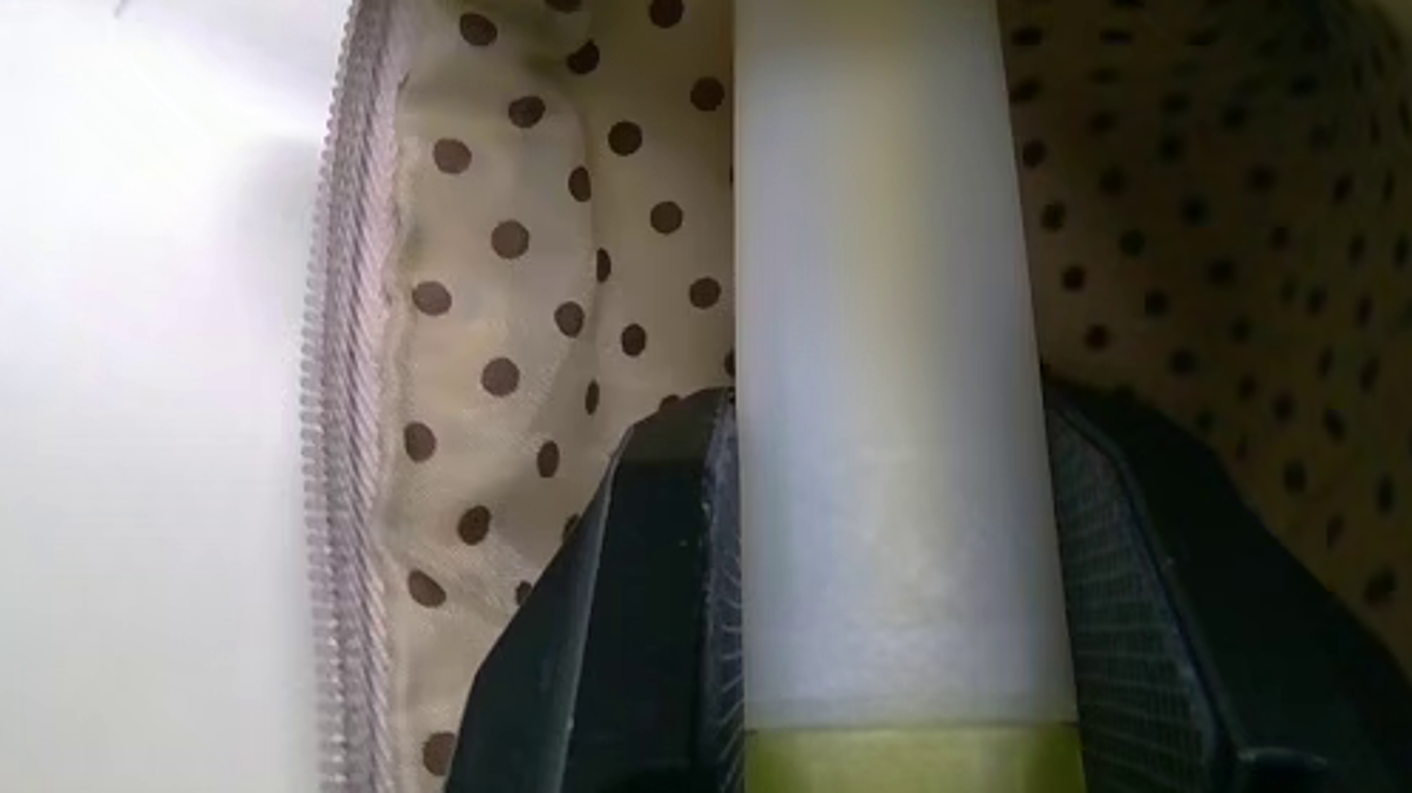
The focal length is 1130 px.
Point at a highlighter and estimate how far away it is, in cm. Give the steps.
Position in the image: (884, 422)
Edges: (743, 475), (1050, 470)
Size in pixels = √((1050 − 743)² + (475 − 470)²) = 307 px
Real size ≈ 2.3 cm
Depth = focal length × real size / size in pixels = 1130 × 2.3 / 307 = 8.5 cm
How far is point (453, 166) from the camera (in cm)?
10.7
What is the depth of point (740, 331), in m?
0.090
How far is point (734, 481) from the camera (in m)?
0.085
